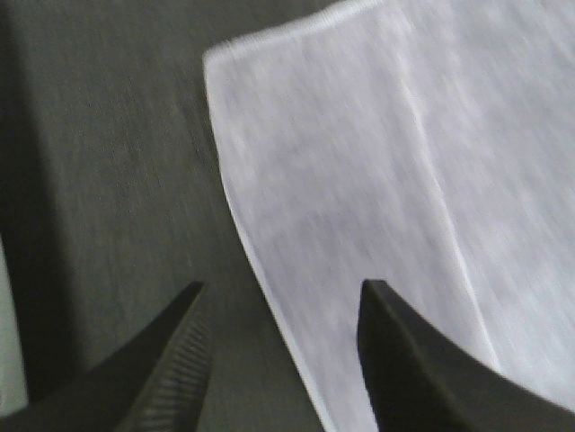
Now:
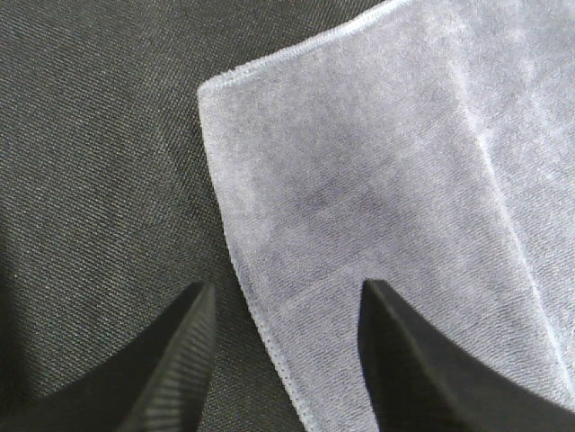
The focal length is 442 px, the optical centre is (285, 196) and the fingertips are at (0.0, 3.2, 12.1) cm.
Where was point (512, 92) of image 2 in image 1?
[442, 78]
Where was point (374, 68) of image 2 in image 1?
[340, 55]
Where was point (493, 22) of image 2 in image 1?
[430, 23]
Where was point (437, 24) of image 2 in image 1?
[388, 22]
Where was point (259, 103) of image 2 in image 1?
[252, 75]
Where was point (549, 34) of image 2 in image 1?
[473, 36]
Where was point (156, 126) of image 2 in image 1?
[170, 87]
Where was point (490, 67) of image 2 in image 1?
[426, 57]
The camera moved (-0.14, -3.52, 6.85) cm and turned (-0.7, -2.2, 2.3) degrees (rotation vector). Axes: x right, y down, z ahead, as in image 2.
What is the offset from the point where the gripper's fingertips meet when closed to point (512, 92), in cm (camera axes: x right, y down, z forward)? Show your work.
Same point in image 1: (442, 78)
Lens distortion: small
With the camera's turn undone = (442, 78) rotated by (0.7, 2.2, -2.3) degrees = (457, 64)
Shift in x = 457 − 512 = -55 px
Pixels from centre = 457 − 285 = 172 px
Depth = (focal length × move right − pixels from centre × move ahead) / shift = (442 × (-0.14) − 172 × 6.85) / (-55) = (-61.88 − 1178.2) / (-55) = -1240.08 / (-55) = 22.5 cm
Right of the camera ≈ 11.4 cm
Down from the camera ≈ -5.2 cm
Offset = (right, down, depth) − fingertips = (11.4, -5.2, 22.5) − (0.0, 3.2, 12.1) = (11.4, -8.4, 10.4) cm
Would the fingertips close on that exact spot? no
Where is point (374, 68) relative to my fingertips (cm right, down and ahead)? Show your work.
Same point in image 1: (340, 55)
Lens distortion: small
With the camera's turn undone = (340, 55) rotated by (0.7, 2.2, -2.3) degrees = (352, 46)
Shift in x = 352 − 374 = -22 px
Pixels from centre = 352 − 285 = 67 px
Depth = (focal length × move right − pixels from centre × move ahead) / shift = (442 × (-0.14) − 67 × 6.85) / (-22) = (-61.88 − 458.95) / (-22) = -520.83 / (-22) = 23.7 cm
Right of the camera = (x − centre x) × depth / focal length = (374 − 285) × 23.7 / 442 = 4.8 cm
Down from the camera = (y − centre y) × depth / focal length = (68 − 196) × 23.7 / 442 = -6.9 cm
Offset = (right, down, depth) − fingertips = (4.8, -6.9, 23.7) − (0.0, 3.2, 12.1) = (4.8, -10.1, 11.6) cm
Would the fingertips close on that exact spot? no
